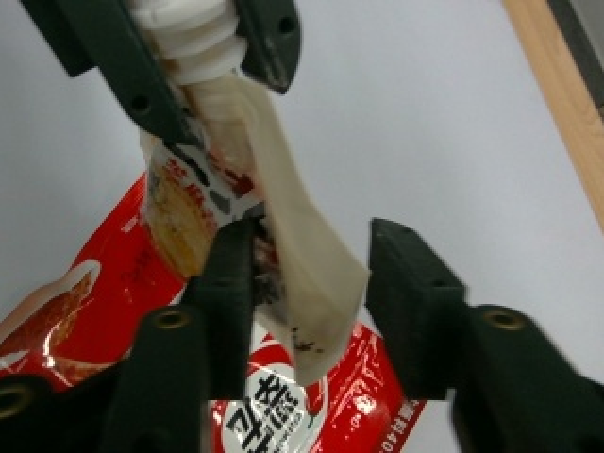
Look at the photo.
From the look of it, point (357, 414) is 242 millimetres from the camera.
The segment joining point (389, 402) and point (446, 374) has a length of 184 millimetres.
The scene depth at point (46, 129) is 254 millimetres.
Checking point (389, 402) against point (542, 225), the farther from the camera turns out to be point (542, 225).
The distance from point (46, 129) to point (357, 414) is 263 millimetres.
